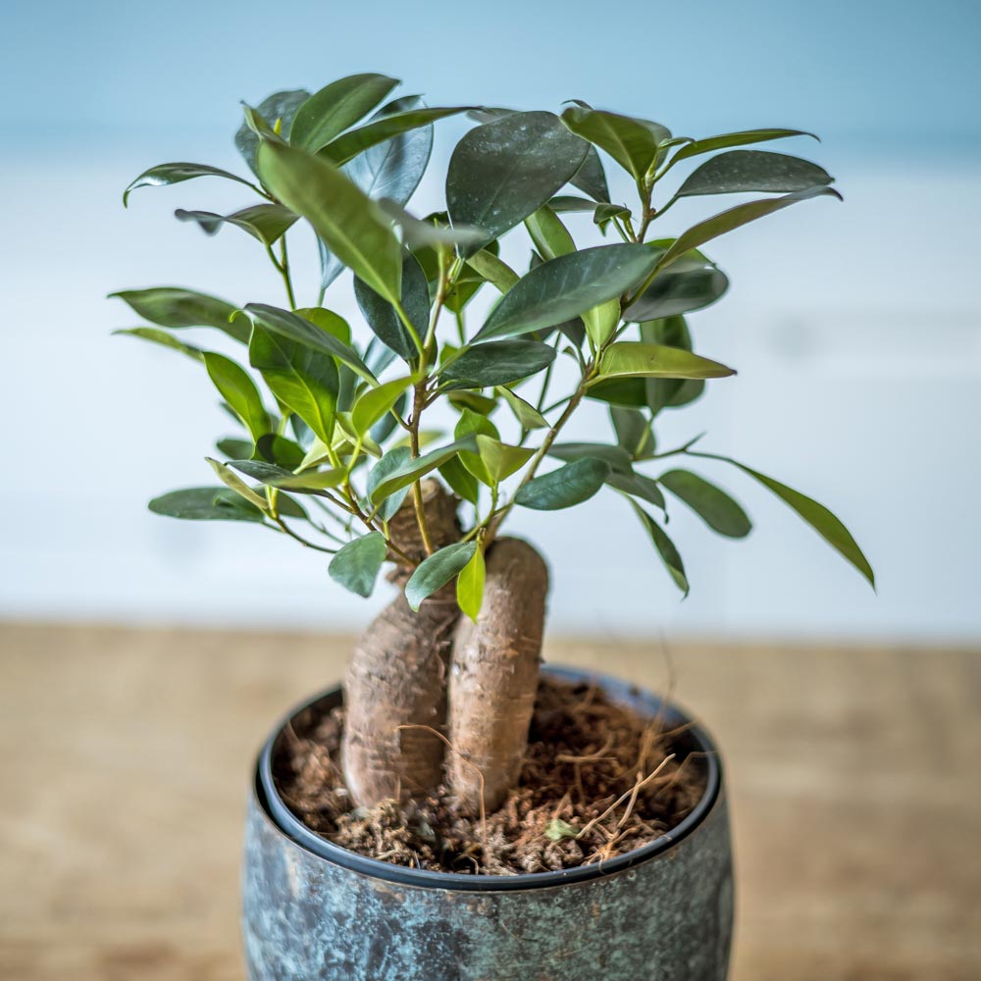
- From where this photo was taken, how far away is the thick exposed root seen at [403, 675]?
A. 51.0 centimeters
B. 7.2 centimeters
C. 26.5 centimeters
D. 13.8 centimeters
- A.
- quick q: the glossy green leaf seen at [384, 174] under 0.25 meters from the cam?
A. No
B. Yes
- A.
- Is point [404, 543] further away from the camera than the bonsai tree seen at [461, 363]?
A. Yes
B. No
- A.
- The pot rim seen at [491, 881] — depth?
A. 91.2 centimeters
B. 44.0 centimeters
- B.
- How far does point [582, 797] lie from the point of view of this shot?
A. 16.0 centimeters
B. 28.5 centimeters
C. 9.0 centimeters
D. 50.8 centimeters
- D.
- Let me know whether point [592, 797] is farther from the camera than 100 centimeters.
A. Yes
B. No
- B.
